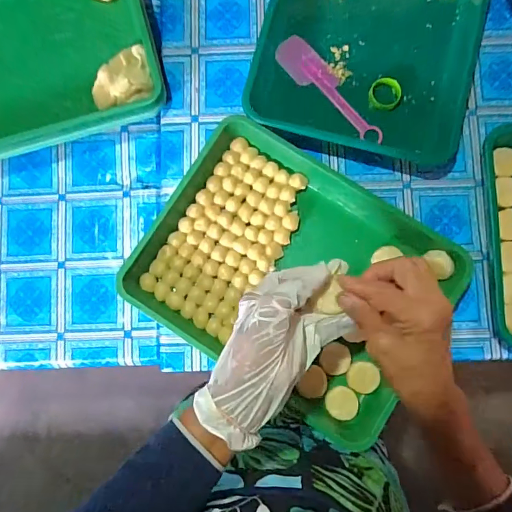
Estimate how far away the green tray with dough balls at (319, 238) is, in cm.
51.2
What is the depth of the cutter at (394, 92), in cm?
55.0
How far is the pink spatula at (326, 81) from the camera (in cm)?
55.5
